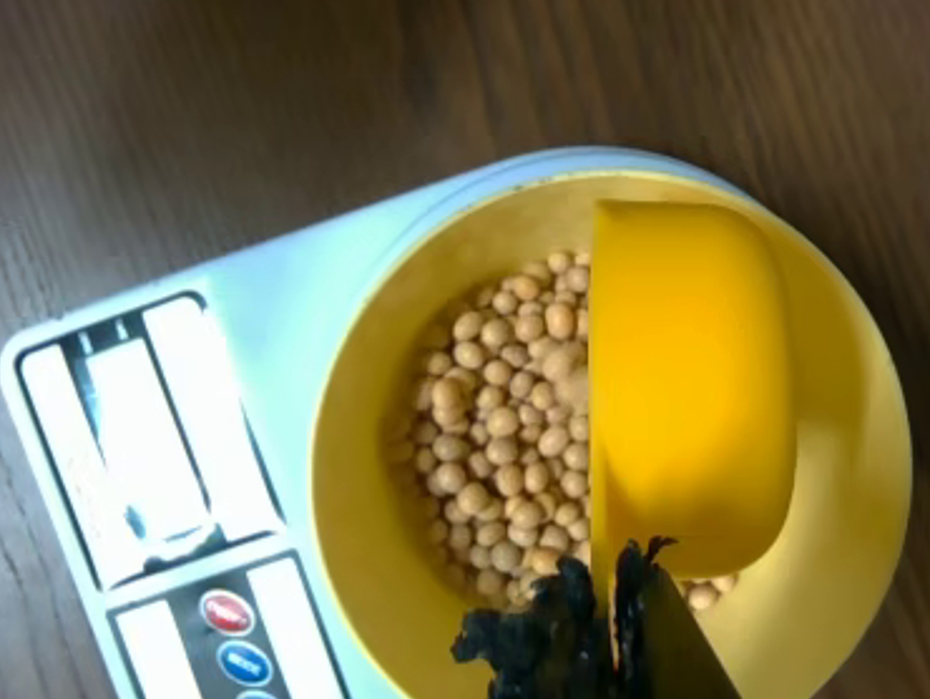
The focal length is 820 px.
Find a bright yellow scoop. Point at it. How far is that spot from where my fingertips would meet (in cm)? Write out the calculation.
Where the fingertips would meet: pixel (578, 642), depth ≈ 9.5 cm
Bright yellow scoop: pixel (692, 318), depth ≈ 11.3 cm
Forward = object depth − fingertip depth = 11.3 − 9.5 = 1.8 cm
Right of the fingertips ≈ 1.6 cm
Down from the fingertips ≈ -3.8 cm
Distance = √(forward² + right² + down²) = √(1.8² + 1.6² + (-3.8)²) = 4.5 cm
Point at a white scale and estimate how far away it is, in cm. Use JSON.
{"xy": [167, 383], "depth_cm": 21.3}
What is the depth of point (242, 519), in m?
0.21
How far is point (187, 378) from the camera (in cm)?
21.3
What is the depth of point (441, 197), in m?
0.21
